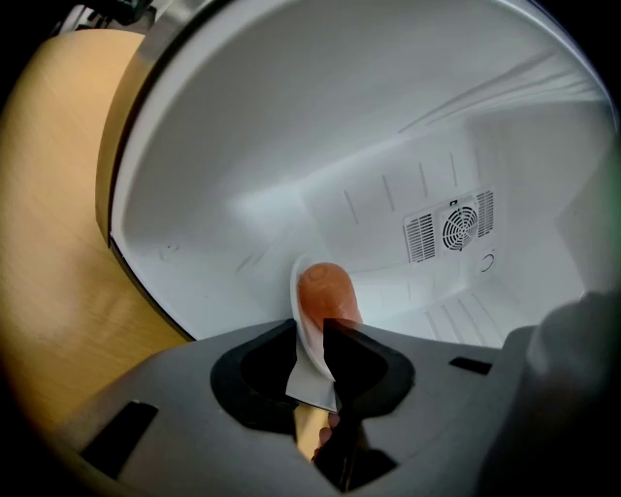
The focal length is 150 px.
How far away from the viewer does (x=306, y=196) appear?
21.5 cm

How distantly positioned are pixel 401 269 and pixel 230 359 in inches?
11.42

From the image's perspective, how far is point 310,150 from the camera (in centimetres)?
16.4

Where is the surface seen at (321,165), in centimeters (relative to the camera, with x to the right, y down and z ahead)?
(1.4, -11.2, 18.7)

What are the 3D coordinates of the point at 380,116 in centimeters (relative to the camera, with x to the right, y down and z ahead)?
(8.9, -16.7, 14.2)

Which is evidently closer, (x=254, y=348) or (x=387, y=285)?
(x=254, y=348)

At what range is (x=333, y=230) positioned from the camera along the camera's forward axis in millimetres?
235

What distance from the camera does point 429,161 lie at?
162mm

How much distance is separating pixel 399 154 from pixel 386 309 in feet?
1.021

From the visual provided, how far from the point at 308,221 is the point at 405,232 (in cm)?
16.2

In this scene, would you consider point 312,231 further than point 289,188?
Yes

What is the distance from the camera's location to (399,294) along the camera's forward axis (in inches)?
11.04

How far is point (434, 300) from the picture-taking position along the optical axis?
0.882 ft

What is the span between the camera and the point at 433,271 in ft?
0.794

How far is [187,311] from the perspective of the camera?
2.01 inches

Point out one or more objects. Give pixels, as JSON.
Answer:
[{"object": "orange sausage-like food", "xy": [327, 294]}, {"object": "plate", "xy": [303, 335]}]

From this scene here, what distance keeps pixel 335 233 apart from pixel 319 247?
0.034 metres
